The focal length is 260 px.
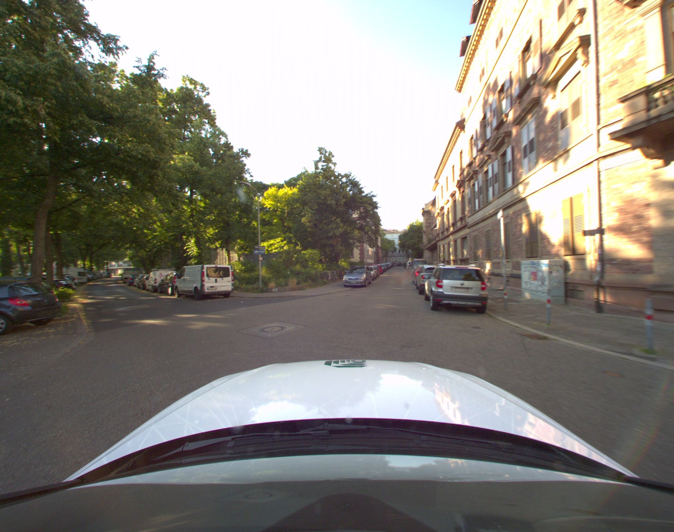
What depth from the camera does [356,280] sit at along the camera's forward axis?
19.1m

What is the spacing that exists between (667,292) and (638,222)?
1.89 metres

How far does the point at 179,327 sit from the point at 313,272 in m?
13.5

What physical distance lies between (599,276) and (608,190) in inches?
98.1

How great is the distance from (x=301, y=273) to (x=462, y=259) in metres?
16.6

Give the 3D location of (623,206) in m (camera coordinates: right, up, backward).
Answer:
(8.01, 1.64, -6.96)

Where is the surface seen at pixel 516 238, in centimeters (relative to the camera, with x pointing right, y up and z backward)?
(922, 140, -1290)

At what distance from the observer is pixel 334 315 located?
27.1 ft

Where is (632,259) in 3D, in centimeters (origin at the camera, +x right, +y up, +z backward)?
(810, 19, -684)

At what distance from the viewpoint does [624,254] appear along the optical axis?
697 centimetres

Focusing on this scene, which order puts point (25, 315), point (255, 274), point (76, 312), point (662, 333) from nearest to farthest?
point (662, 333), point (25, 315), point (76, 312), point (255, 274)

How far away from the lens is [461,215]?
23574mm

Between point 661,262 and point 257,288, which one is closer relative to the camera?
point 661,262

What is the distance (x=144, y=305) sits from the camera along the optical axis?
13.1m

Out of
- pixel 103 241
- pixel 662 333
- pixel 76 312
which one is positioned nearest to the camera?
pixel 662 333

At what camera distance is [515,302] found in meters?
9.96

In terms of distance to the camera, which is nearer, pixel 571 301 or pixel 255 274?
pixel 571 301

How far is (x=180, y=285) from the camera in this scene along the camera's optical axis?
15.8 metres

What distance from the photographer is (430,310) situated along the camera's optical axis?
9002mm

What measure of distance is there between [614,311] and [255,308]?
1172 cm

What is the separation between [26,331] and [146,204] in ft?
38.0

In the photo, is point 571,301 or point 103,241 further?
point 103,241

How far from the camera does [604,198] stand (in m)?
7.34
